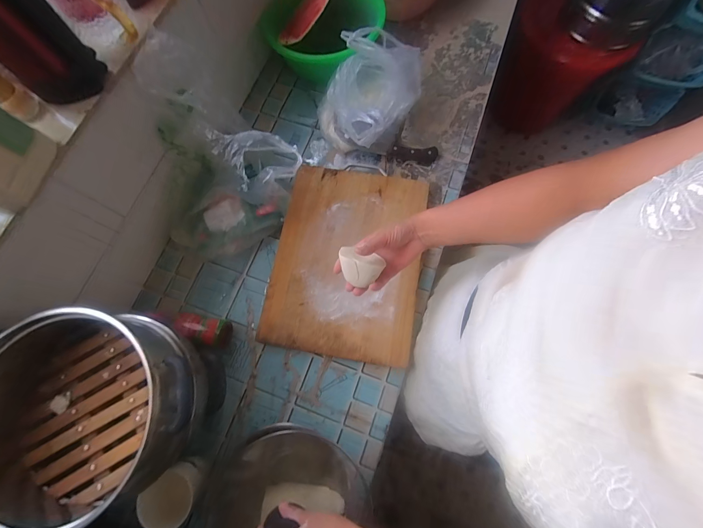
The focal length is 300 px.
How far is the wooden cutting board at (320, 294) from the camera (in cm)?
63.7
